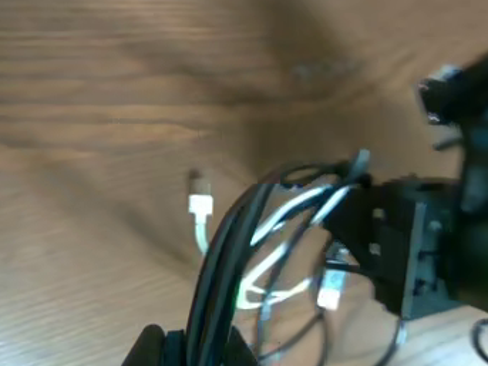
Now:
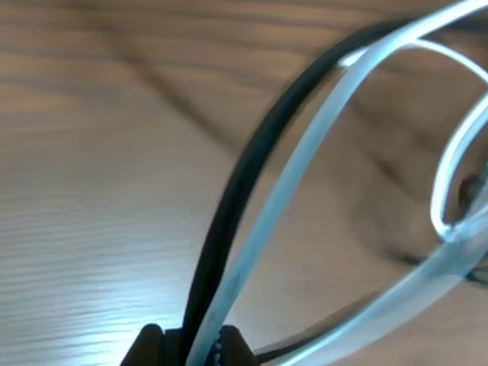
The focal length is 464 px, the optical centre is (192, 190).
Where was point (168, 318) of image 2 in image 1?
out of view
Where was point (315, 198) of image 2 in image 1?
[36, 267]
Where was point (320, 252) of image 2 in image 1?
[50, 316]
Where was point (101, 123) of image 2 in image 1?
out of view
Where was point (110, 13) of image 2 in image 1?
out of view
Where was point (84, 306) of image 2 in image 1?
out of view
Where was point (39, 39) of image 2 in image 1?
out of view
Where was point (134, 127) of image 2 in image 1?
out of view
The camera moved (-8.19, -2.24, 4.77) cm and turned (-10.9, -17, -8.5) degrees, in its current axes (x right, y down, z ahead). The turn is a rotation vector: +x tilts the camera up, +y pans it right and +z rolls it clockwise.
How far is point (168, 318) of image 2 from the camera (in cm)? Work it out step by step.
Match in image 1: out of view, so can't triangulate
Depth by eye: about 25.9 cm
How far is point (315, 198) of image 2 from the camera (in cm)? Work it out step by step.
Match in image 1: (36, 267)
Lens distortion: small
Corrected for the turn = (36, 267) rotated by (10.9, 17, 8.5) degrees = (177, 164)
Disparity in x = 177 - 315 = -138 px
Pixels from centre = 177 - 192 = -15 px
Depth = (focal length * move right - pixels from centre * move ahead) / disparity = (464 * (-8.19) - (-15) * 4.77) / (-138) = (-3800.16 - (-71.55)) / (-138) = -3728.61 / (-138) = 27.0 cm
